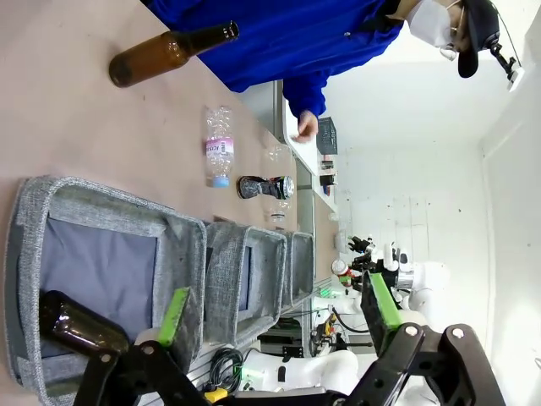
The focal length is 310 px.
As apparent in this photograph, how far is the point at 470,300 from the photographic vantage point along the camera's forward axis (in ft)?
9.57

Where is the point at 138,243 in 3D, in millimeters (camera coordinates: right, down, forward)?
(-191, 52, 414)

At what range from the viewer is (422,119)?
262.8 centimetres

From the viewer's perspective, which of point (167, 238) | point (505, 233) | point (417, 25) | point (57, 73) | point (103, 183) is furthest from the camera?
point (505, 233)

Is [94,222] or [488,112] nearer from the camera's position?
[94,222]

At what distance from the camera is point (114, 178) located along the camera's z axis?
0.38 meters

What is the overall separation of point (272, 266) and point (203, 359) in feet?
1.05

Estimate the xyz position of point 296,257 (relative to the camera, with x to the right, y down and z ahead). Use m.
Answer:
(0.092, 0.178, 1.082)

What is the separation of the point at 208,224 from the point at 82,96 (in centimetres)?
34.8

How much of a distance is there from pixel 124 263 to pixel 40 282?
13.8 centimetres

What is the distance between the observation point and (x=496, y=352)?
8.196ft

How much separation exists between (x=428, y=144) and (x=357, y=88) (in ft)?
4.67

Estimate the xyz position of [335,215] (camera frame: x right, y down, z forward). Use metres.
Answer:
(0.572, 0.068, 2.673)

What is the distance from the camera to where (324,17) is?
0.55 meters

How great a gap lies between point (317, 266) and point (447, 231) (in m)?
1.97

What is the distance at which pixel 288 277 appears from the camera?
0.83 metres

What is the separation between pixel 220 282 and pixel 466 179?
11.353ft

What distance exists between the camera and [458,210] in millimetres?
3042

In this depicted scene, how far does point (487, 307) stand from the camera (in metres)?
2.82

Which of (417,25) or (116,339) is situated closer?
(116,339)

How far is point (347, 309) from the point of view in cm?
205.6

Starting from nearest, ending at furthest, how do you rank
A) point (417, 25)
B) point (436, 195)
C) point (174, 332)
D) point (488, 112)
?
point (174, 332)
point (417, 25)
point (488, 112)
point (436, 195)

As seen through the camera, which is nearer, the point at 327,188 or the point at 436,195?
the point at 327,188
